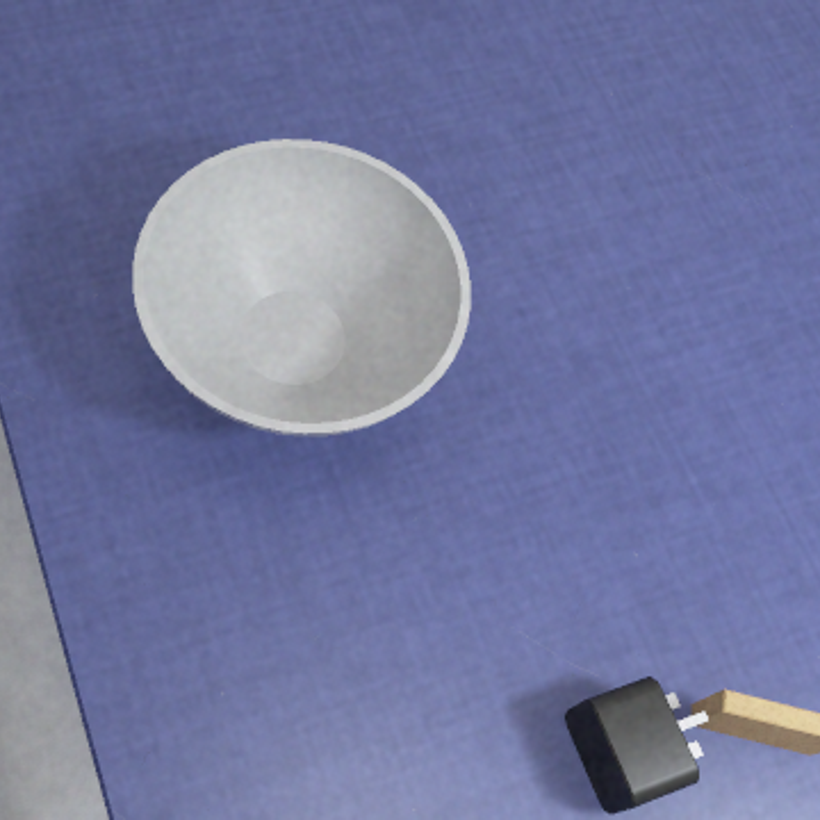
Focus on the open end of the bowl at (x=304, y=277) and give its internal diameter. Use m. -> Approximately 0.144 meters
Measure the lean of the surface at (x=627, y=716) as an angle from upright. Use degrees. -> Approximately 90 degrees
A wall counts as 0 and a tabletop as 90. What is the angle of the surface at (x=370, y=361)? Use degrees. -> Approximately 48 degrees
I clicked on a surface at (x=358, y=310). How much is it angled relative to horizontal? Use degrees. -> Approximately 40 degrees
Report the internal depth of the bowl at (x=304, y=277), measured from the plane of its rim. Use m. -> Approximately 0.057 meters
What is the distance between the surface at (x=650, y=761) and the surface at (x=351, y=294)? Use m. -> Approximately 0.256 meters
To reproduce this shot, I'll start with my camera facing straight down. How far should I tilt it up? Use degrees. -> Approximately 27 degrees
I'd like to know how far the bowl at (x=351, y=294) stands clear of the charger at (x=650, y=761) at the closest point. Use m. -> Approximately 0.144 meters
